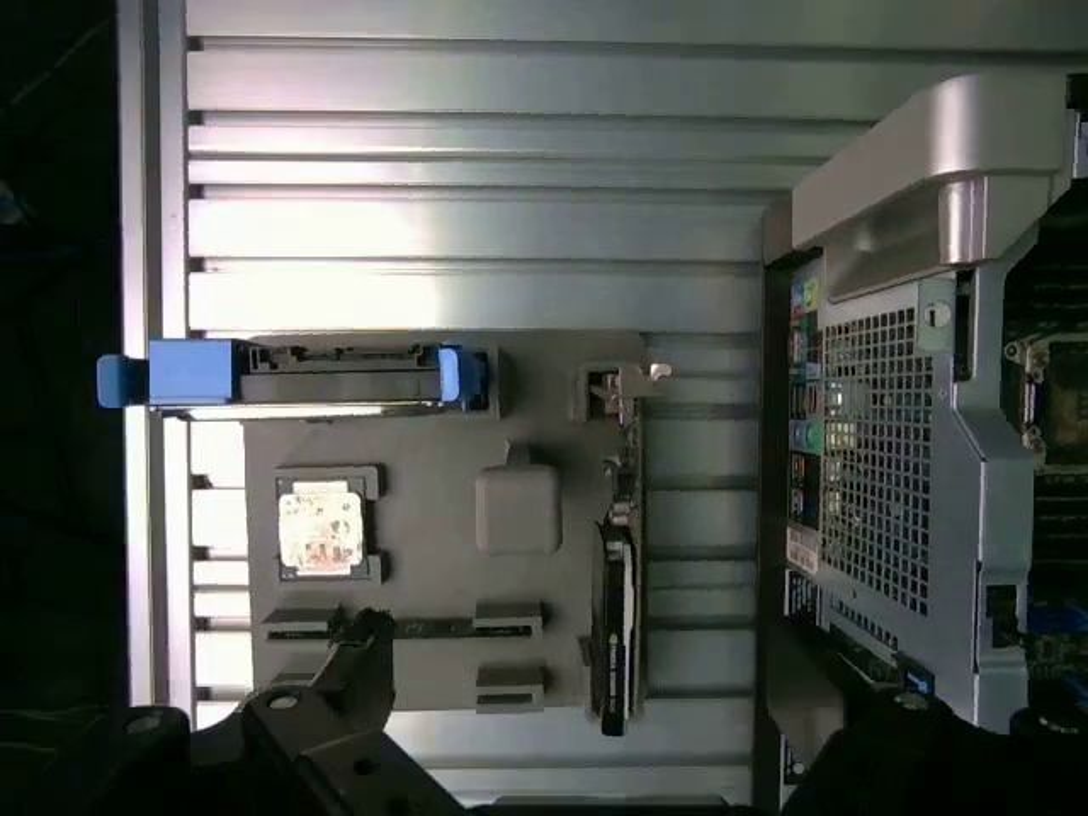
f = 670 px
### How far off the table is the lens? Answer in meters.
0.371 m

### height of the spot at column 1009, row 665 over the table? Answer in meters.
0.167 m

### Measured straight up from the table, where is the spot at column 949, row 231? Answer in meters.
0.156 m

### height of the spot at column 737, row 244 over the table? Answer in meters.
0.000 m

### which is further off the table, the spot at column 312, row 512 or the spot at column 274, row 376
the spot at column 274, row 376

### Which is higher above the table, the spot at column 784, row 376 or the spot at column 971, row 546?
the spot at column 971, row 546

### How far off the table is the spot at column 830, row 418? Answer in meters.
0.062 m

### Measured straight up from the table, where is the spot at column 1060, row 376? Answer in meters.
0.018 m

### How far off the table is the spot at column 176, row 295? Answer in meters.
0.000 m

